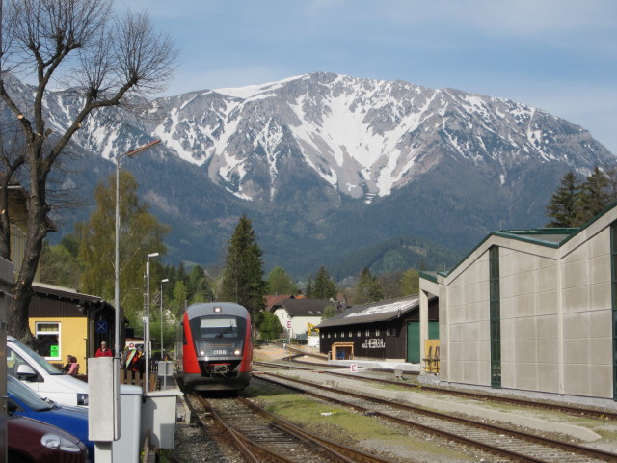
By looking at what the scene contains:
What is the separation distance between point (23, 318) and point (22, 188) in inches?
123

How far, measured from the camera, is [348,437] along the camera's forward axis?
687 inches

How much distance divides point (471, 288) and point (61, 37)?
1910cm

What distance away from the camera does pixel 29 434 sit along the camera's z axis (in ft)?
30.0

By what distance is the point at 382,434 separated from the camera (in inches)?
700

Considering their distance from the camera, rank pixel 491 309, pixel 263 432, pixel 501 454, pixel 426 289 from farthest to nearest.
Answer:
pixel 426 289 > pixel 491 309 > pixel 263 432 > pixel 501 454

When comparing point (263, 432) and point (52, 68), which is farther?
point (52, 68)

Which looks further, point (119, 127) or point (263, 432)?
point (119, 127)

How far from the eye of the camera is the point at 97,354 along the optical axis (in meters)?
25.7

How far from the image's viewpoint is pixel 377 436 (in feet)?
57.4

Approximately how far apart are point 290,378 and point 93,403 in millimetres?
33666

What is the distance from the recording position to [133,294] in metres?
64.5

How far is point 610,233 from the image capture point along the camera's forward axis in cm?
2484

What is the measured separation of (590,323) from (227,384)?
1124 centimetres

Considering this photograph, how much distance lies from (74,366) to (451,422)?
10701 mm

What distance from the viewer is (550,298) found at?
2822 centimetres

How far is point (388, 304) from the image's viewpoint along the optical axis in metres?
67.7

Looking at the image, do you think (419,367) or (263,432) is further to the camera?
(419,367)

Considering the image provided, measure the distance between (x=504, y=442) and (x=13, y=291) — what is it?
1204cm

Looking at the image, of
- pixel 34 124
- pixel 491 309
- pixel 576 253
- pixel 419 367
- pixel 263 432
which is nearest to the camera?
pixel 263 432

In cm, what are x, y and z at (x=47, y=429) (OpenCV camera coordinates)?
(-277, 210, 948)

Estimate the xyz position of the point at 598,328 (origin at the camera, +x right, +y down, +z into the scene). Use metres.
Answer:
(8.24, 2.75, 25.36)

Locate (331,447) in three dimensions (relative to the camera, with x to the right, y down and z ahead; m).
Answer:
(0.40, 3.83, 15.86)
